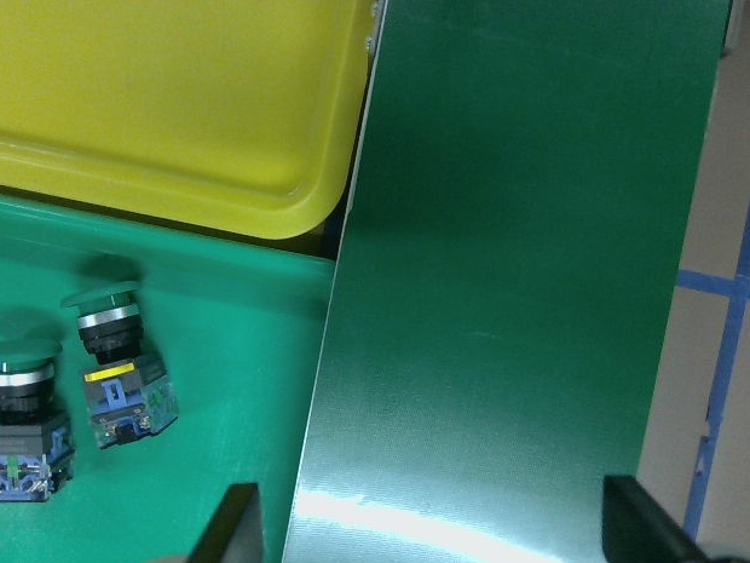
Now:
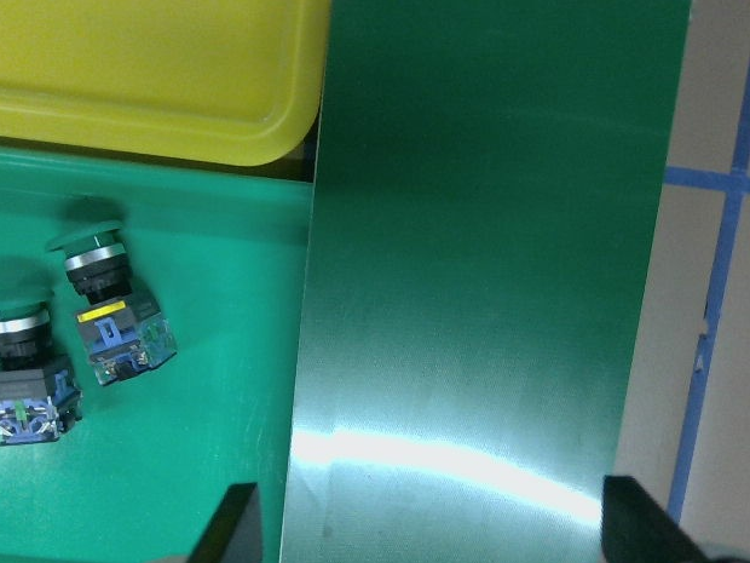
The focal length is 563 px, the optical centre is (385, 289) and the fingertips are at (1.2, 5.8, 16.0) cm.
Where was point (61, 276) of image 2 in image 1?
[71, 332]
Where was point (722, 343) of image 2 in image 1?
[724, 447]
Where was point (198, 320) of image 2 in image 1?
[203, 386]
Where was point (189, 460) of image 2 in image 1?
[178, 530]
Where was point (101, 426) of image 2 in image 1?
[91, 489]
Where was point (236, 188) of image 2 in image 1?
[255, 258]
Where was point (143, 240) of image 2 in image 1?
[157, 302]
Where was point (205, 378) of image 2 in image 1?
[203, 445]
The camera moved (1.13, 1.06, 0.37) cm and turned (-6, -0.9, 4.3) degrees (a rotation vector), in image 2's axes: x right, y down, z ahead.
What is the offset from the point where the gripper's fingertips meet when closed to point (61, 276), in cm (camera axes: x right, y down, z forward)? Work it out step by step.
Same point in image 1: (71, 332)
Lens distortion: small
Corrected for the turn = (71, 332) rotated by (6, 0.9, -4.3) degrees = (86, 296)
Disparity in x = 86 - 61 = 25 px
Pixels from centre = 86 - 385 = -299 px
Depth = (focal length × move right - pixels from centre × move ahead) / disparity = (563 × 1.13 - (-299) × 0.37) / 25 = (636.19 - (-110.63)) / 25 = 746.82 / 25 = 29.9 cm
Right of the camera = (x - centre x) × depth / focal length = (61 - 385) × 29.9 / 563 = -17.2 cm
Down from the camera = (y - centre y) × depth / focal length = (276 - 289) × 29.9 / 563 = -0.7 cm
From the fingertips = (right, down, depth) - fingertips = (-17.2, -0.7, 29.9) - (1.2, 5.8, 16.0) = (-18.4, -6.5, 13.9) cm
Is that point where the fingertips would close? no
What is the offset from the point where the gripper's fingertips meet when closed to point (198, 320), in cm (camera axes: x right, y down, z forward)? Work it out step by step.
Same point in image 1: (203, 386)
Lens distortion: small
Corrected for the turn = (203, 386) rotated by (6, 0.9, -4.3) degrees = (221, 339)
Disparity in x = 221 - 198 = 23 px
Pixels from centre = 221 - 385 = -164 px
Depth = (focal length × move right - pixels from centre × move ahead) / disparity = (563 × 1.13 - (-164) × 0.37) / 23 = (636.19 - (-60.68)) / 23 = 696.87 / 23 = 30.3 cm
Right of the camera = (x - centre x) × depth / focal length = (198 - 385) × 30.3 / 563 = -10.1 cm
Down from the camera = (y - centre y) × depth / focal length = (320 - 289) × 30.3 / 563 = 1.7 cm
From the fingertips = (right, down, depth) - fingertips = (-10.1, 1.7, 30.3) - (1.2, 5.8, 16.0) = (-11.3, -4.1, 14.3) cm
Is that point where the fingertips would close? no
